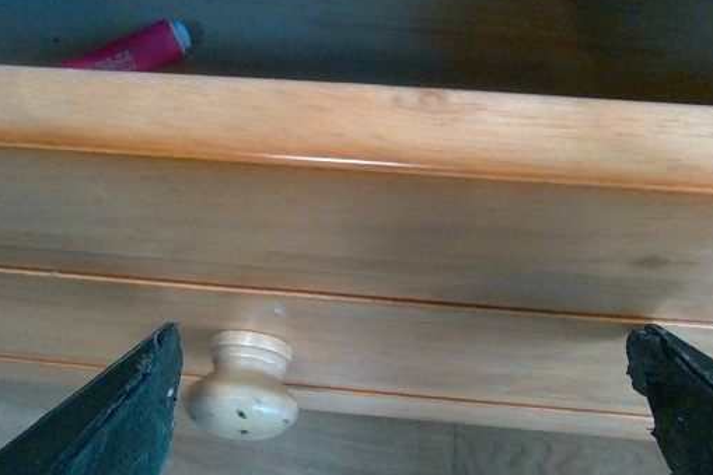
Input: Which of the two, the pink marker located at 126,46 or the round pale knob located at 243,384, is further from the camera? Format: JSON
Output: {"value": "pink marker"}
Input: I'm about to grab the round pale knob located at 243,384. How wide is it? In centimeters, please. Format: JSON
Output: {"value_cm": 2}
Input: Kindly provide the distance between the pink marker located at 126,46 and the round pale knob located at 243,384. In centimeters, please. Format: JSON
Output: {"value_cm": 17}
